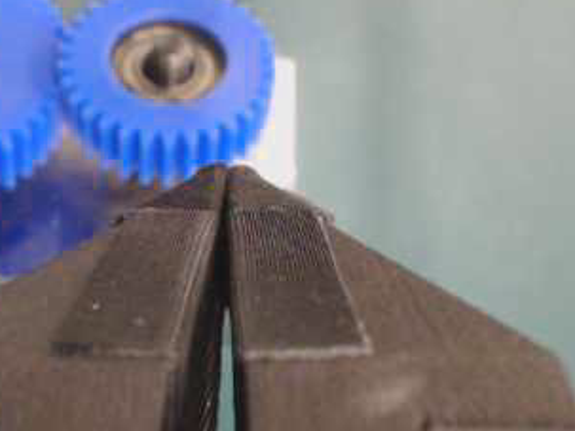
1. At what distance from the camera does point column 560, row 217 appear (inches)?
16.4 in
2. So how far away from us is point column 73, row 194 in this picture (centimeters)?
36.7 cm
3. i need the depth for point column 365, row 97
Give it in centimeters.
43.6 cm
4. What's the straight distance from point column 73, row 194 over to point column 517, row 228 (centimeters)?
15.0 cm
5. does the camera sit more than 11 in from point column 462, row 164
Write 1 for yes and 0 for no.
1
